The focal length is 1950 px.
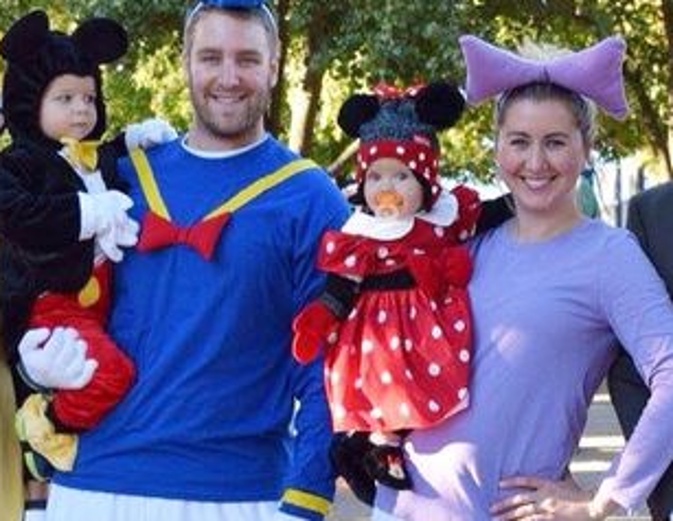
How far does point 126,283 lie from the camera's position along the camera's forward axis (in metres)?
4.28

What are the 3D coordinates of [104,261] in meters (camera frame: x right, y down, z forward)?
(-0.50, 0.00, 4.26)

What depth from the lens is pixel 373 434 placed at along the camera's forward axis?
4029 millimetres

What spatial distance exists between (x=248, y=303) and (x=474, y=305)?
1.66 feet

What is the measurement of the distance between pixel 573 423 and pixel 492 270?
360 mm

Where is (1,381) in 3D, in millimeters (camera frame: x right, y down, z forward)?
(-758, 275, 4439)

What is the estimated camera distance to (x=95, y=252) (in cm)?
426

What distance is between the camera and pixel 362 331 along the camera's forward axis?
13.3 ft

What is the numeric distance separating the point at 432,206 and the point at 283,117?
22624 millimetres

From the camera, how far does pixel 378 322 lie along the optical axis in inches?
158

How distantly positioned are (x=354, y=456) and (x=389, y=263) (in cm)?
41

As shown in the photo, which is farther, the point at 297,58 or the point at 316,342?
the point at 297,58

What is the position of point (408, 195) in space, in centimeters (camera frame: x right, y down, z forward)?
(15, -13, 404)

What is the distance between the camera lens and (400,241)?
13.2 ft

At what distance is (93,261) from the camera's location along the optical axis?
425 centimetres

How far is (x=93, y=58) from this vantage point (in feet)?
14.2

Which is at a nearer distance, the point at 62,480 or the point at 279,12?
the point at 62,480

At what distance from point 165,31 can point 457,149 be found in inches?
387

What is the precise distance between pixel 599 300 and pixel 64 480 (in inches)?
48.8

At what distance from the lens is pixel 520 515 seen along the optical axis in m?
3.90

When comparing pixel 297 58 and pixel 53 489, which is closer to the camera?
pixel 53 489
